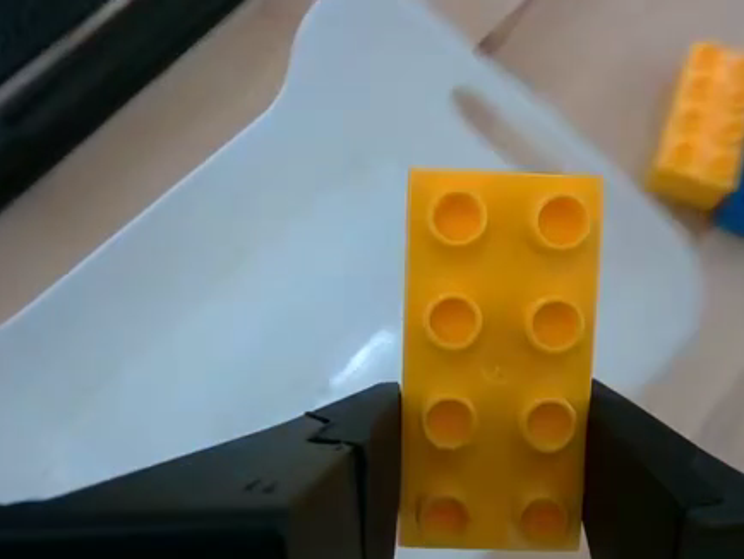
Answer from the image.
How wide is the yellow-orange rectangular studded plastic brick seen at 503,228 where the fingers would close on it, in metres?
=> around 0.031m
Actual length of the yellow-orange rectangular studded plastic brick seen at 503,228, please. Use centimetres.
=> around 6.3cm
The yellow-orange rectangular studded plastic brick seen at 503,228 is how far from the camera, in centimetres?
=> around 9.2cm
